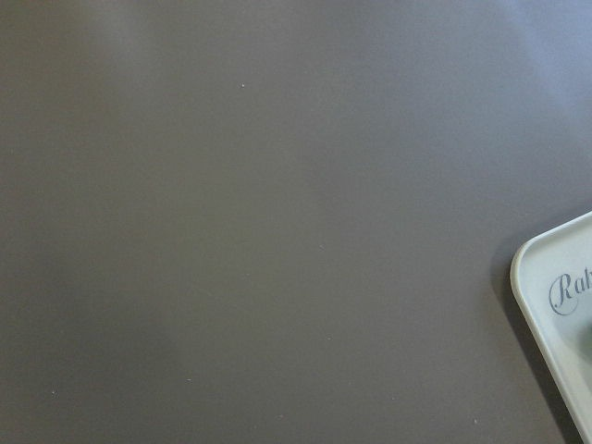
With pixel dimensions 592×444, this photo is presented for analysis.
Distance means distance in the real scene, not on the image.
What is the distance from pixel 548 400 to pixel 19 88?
428 mm

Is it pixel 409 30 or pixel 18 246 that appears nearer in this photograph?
pixel 18 246

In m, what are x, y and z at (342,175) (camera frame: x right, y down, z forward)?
(0.034, -0.036, 0.316)

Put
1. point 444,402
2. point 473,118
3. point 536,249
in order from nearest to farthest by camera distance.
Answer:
point 444,402
point 536,249
point 473,118

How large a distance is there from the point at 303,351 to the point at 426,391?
0.089m

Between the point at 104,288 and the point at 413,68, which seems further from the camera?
the point at 413,68

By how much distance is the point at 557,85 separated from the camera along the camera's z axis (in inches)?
14.51

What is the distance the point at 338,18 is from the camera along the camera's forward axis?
345 millimetres

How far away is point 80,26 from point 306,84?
167 millimetres

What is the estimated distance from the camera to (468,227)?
0.325 meters

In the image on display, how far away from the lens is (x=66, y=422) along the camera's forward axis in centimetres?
25.2

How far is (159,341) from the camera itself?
270 millimetres

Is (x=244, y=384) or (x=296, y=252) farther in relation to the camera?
(x=296, y=252)

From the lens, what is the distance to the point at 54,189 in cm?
27.9

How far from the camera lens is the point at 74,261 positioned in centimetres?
27.2

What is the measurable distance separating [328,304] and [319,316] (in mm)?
10

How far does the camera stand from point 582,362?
31.5cm

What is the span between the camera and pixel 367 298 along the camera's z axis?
0.300 m

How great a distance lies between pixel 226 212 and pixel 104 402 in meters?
0.139

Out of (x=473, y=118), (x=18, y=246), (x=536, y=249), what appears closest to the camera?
(x=18, y=246)

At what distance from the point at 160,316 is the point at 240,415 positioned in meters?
0.080

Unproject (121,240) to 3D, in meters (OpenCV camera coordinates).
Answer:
(-0.114, 0.010, 0.280)

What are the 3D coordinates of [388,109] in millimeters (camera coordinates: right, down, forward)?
(72, -89, 335)
